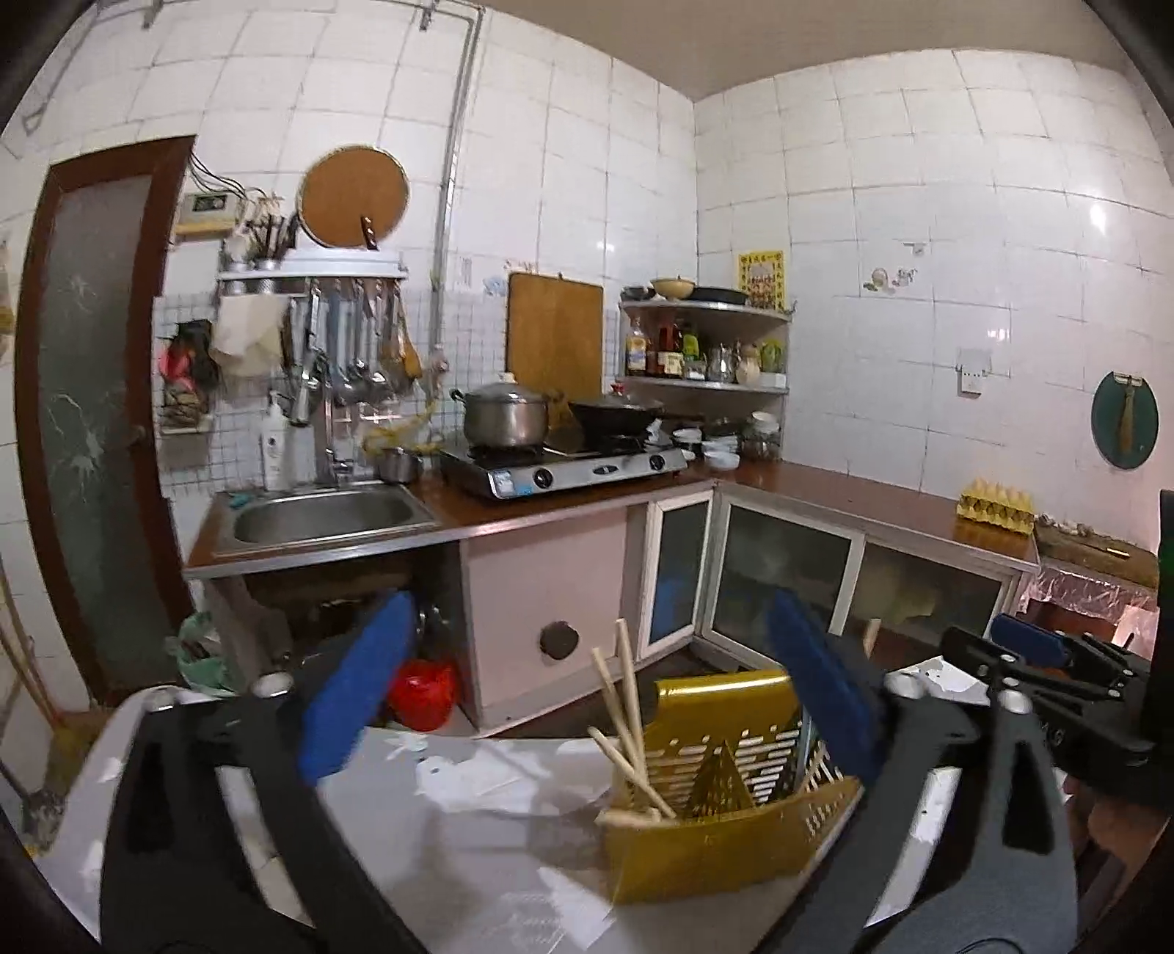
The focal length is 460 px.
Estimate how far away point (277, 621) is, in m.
1.17
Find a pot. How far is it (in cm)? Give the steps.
Position in the image: (507, 415)
Endpoints: (464, 427), (548, 401)
Apparent size = √((548 - 464)² + (427 - 401)²) = 88 px
True size ≈ 24.3 cm
Depth = focal length · true size / apparent size = 460 · 24.3 / 88 = 127.0 cm
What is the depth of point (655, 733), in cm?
25.0
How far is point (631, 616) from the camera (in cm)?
142.7
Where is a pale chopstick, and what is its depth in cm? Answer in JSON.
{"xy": [629, 770], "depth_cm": 22.4}
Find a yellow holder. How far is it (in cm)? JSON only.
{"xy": [723, 737], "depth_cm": 25.7}
